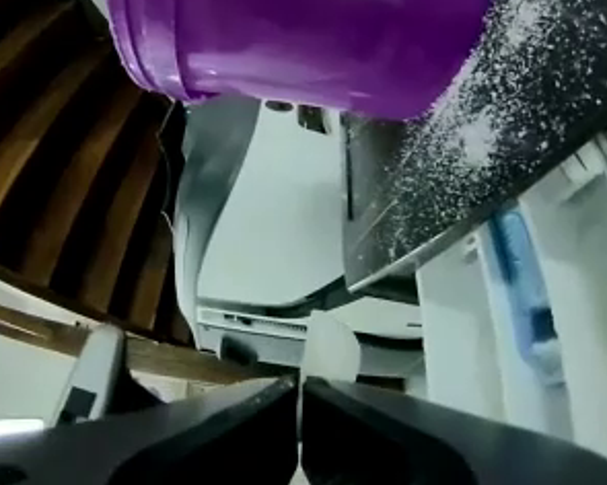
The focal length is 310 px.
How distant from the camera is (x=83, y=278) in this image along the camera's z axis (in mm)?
1146

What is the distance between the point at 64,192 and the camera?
1.061m

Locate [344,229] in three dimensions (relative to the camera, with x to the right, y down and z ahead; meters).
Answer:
(0.037, -0.012, 0.281)

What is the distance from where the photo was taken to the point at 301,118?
538 mm

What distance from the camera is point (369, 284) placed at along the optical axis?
229 millimetres

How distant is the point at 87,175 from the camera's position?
112.4 cm

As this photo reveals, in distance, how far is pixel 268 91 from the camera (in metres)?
0.163

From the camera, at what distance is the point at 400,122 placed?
20.1cm

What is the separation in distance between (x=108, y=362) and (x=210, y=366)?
131.6 centimetres

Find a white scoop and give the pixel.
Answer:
(326, 346)

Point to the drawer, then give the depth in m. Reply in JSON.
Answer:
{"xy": [581, 301], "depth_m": 0.114}

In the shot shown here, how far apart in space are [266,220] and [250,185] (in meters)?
0.059

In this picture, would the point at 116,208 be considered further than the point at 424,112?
Yes

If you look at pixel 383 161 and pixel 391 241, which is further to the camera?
pixel 383 161

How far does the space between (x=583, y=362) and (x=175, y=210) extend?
1.805ft

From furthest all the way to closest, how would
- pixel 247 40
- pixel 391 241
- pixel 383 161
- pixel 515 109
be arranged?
1. pixel 383 161
2. pixel 391 241
3. pixel 247 40
4. pixel 515 109

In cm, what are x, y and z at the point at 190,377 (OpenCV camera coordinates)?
(-52.1, 62.5, 133.4)

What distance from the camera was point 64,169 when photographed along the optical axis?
1.094 metres

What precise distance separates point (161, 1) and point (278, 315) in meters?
0.555
